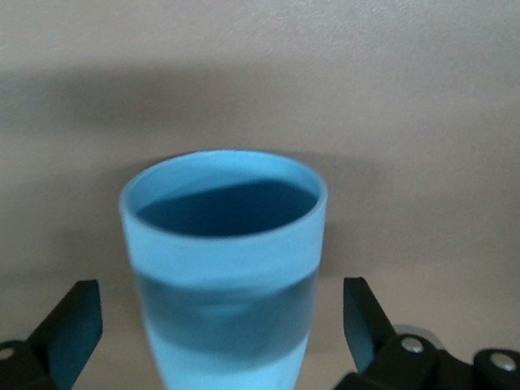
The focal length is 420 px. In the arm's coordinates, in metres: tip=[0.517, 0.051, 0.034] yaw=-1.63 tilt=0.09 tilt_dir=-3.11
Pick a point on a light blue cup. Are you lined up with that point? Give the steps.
Light blue cup: at (224, 224)
Spot straight below the gripper: (223, 288)
Gap right in the image ≈ -0.002 m
Gap up in the image ≈ 0.009 m
Image right, in the arm's axes = (cos(yaw), sin(yaw)) = (cos(-1.63), sin(-1.63)) = (-0.059, -0.998)
Image up, in the arm's axes = (-sin(yaw), cos(yaw)) = (0.998, -0.059)
Move = gap right · image right + gap up · image up = -0.002 · (-0.059, -0.998) + 0.009 · (0.998, -0.059) = (0.009, 0.001) m
Goal = tip + move = (0.517, 0.051) + (0.009, 0.001) = (0.526, 0.052) m
Length of the move = √(0.009² + 0.001²) = 0.009 m
Lined up (within 0.02 m)? 0.009 < 0.02, so yes
